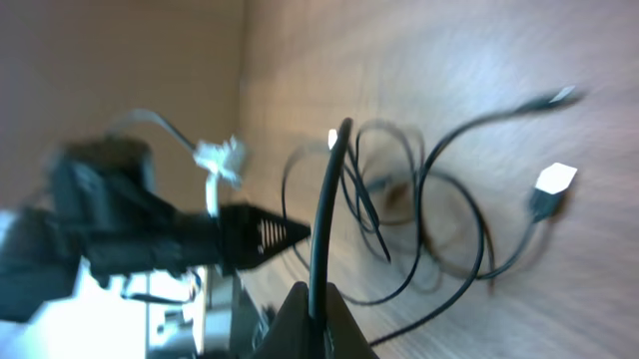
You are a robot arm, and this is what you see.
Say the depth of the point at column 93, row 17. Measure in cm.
76.0 cm.
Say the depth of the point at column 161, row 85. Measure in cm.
84.7 cm.
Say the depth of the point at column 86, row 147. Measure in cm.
25.5 cm.
